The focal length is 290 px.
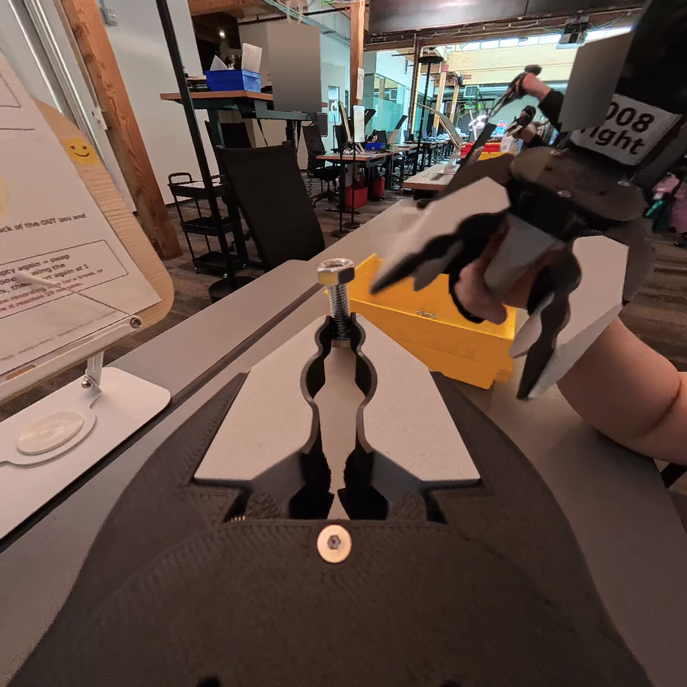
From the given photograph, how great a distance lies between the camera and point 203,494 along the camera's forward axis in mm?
62

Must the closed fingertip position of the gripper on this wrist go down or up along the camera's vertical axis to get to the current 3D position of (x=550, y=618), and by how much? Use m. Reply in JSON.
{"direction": "down", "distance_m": 0.054}

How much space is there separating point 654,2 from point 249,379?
217mm

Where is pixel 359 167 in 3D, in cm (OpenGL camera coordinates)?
(22.8, 258.1, -422.2)

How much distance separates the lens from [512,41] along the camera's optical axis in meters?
4.96

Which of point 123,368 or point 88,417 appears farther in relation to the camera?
point 123,368

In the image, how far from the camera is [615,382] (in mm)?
295

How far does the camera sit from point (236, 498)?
61 mm

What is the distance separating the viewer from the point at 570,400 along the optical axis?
0.34 m

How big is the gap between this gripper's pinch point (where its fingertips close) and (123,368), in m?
0.48

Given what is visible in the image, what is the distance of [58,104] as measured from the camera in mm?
3101

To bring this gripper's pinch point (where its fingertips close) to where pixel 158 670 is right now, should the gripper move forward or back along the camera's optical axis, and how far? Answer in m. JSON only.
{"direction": "back", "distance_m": 0.115}

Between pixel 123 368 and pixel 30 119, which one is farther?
pixel 123 368

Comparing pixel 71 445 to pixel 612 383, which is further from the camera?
pixel 71 445

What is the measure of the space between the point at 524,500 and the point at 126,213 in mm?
435

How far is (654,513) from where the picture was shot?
0.966ft

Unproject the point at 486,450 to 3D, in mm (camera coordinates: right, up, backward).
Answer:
(35, -26, -70)

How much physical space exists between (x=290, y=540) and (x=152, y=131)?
5671 mm

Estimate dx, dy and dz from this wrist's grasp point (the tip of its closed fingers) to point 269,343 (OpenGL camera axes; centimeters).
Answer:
(-13.3, -1.5, -37.0)

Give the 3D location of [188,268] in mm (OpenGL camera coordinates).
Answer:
(-1402, 676, -2611)

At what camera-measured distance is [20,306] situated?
25.4 cm

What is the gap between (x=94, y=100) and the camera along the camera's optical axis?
2086 millimetres

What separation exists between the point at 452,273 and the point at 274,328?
1.387 feet

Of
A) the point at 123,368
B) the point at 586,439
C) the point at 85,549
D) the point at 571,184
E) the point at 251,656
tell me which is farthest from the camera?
the point at 123,368

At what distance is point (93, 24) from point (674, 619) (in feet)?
11.31

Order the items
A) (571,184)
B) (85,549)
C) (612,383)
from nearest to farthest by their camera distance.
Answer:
(571,184) < (85,549) < (612,383)

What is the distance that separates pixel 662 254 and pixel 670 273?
595 millimetres
